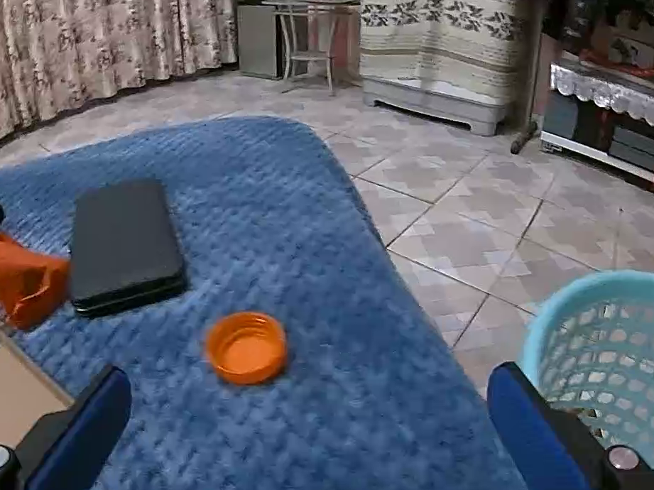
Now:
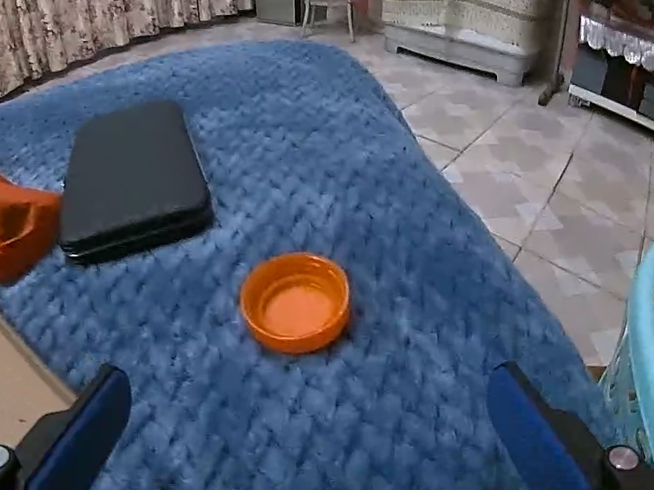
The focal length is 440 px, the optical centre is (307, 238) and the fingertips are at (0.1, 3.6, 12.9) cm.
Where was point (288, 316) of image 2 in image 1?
[240, 357]
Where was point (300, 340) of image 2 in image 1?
[248, 374]
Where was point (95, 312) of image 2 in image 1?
[99, 353]
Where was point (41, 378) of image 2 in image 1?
[59, 400]
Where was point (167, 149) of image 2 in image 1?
[150, 224]
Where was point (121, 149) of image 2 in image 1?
[114, 223]
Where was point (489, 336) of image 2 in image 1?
[393, 373]
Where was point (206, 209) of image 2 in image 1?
[183, 276]
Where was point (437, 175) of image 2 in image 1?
[377, 239]
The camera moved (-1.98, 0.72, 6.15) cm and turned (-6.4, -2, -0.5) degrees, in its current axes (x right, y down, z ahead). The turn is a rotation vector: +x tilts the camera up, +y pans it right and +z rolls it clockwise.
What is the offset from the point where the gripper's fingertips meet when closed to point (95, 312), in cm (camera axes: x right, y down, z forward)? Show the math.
Same point in image 1: (99, 353)
Lens distortion: too large to triangulate
Depth ≈ 16.8 cm
Right of the camera ≈ -8.9 cm
Down from the camera ≈ 3.1 cm
From the fingertips = (right, down, depth) - fingertips = (-8.9, 3.1, 16.8) - (0.1, 3.6, 12.9) = (-9.0, -0.5, 3.9) cm
Between the fingers? no
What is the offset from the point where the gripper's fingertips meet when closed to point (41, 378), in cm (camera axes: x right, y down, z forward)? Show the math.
Same point in image 1: (59, 400)
Lens distortion: too large to triangulate
Depth ≈ 14.0 cm
Right of the camera ≈ -10.2 cm
Down from the camera ≈ 5.4 cm
From the fingertips = (right, down, depth) - fingertips = (-10.2, 5.4, 14.0) - (0.1, 3.6, 12.9) = (-10.3, 1.8, 1.1) cm
Between the fingers? no
